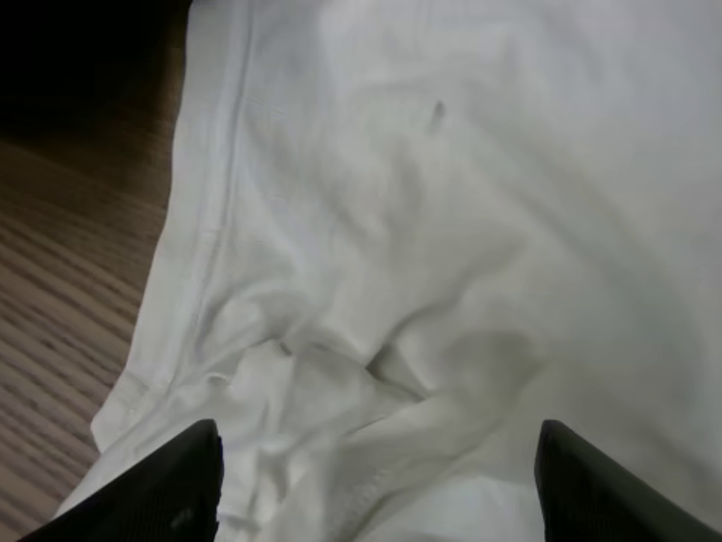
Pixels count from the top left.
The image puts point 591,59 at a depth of 15.2 cm.
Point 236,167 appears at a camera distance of 16.3 cm.
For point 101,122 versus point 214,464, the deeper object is point 101,122.
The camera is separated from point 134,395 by 17.0 cm.
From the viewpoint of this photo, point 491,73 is 15.5 cm away.
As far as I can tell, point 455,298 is 16.0 cm from the camera.
